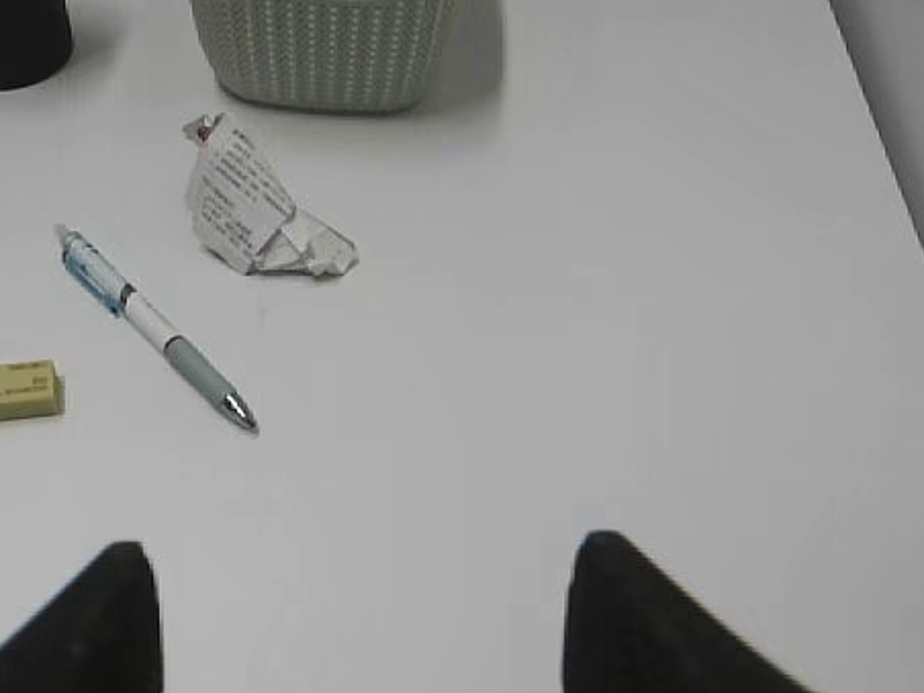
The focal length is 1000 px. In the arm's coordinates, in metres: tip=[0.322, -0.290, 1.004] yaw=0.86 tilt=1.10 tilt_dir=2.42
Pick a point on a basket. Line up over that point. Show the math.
Basket: pixel (305, 29)
Going straight down, the gripper lands: below the image
Gap right in the image ≈ -0.019 m
Gap up in the image ≈ 0.389 m
Image right, in the arm's axes = (cos(yaw), sin(yaw)) = (cos(0.86), sin(0.86)) = (0.652, 0.758)
Image up, in the arm's axes = (-sin(yaw), cos(yaw)) = (-0.758, 0.652)
Move = gap right × image right + gap up × image up = -0.019 × (0.652, 0.758) + 0.389 × (-0.758, 0.652) = (-0.307, 0.239) m
Target = tip + move = (0.322, -0.290) + (-0.307, 0.239) = (0.015, -0.051) m
Length of the move = √((-0.307)² + 0.239²) = 0.389 m
Lined up before the move (within 0.02 m)? 0.389 ≥ 0.02, so no
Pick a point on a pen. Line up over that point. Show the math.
Pen: pixel (105, 285)
Going straight down, the gripper lands: below the image
Gap right in the image ≈ -0.104 m
Gap up in the image ≈ 0.263 m
Image right, in the arm's axes = (cos(yaw), sin(yaw)) = (cos(0.86), sin(0.86)) = (0.652, 0.758)
Image up, in the arm's axes = (-sin(yaw), cos(yaw)) = (-0.758, 0.652)
Move = gap right × image right + gap up × image up = -0.104 × (0.652, 0.758) + 0.263 × (-0.758, 0.652) = (-0.267, 0.093) m
Target = tip + move = (0.322, -0.290) + (-0.267, 0.093) = (0.055, -0.197) m
Length of the move = √((-0.267)² + 0.093²) = 0.283 m
Lined up before the move (within 0.02 m)? 0.283 ≥ 0.02, so no
